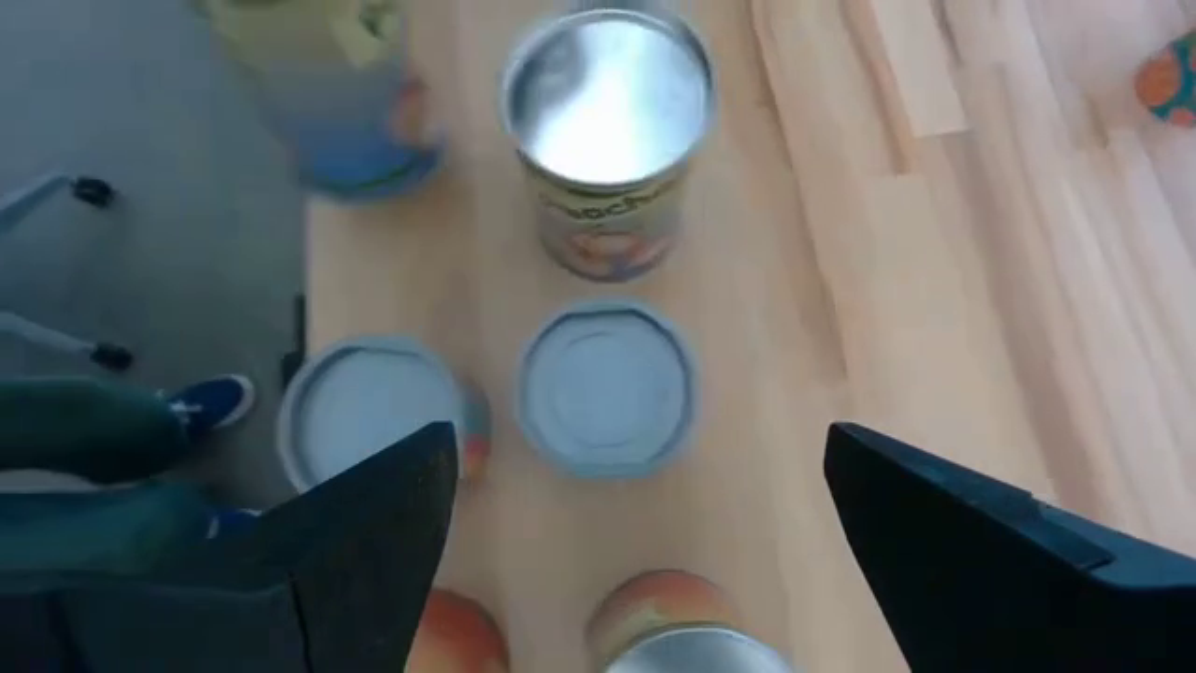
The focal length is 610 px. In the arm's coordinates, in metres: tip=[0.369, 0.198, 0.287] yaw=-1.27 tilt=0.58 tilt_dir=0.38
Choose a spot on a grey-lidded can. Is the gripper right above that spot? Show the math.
Grey-lidded can: pixel (604, 389)
Where the gripper would land: (639, 457)
Gap right in the image ~ -0.012 m
Gap up in the image ~ 0.023 m
Image right, in the arm's axes = (cos(yaw), sin(yaw)) = (cos(-1.27), sin(-1.27)) = (0.296, -0.955)
Image up, in the arm's axes = (-sin(yaw), cos(yaw)) = (0.955, 0.296)
Move = gap right * image right + gap up * image up = -0.012 * (0.296, -0.955) + 0.023 * (0.955, 0.296) = (0.018, 0.018) m
New position = tip + move = (0.369, 0.198) + (0.018, 0.018) = (0.387, 0.216) m
Length of the move = sqrt(0.018**2 + 0.018**2) = 0.025 m
Lined up (within 0.02 m)? 0.025 >= 0.02, so no
